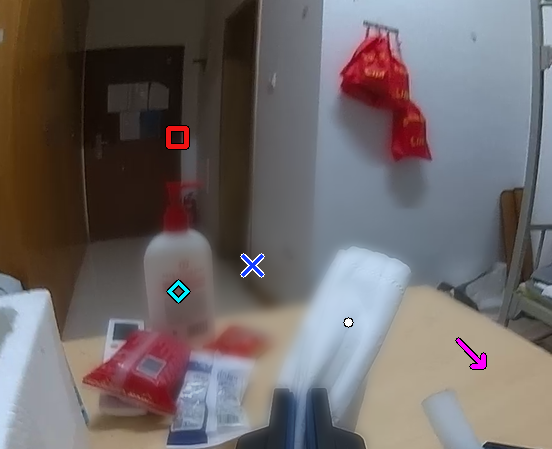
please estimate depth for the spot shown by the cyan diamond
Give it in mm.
415 millimeters
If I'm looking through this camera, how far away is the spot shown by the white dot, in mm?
152 millimeters
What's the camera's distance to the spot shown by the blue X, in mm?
2528 millimeters
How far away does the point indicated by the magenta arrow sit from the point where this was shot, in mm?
406 millimeters
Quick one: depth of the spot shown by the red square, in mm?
3937 millimeters
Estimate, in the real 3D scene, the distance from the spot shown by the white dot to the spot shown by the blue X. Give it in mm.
2394 millimeters
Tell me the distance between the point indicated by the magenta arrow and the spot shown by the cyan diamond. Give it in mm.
381 millimeters
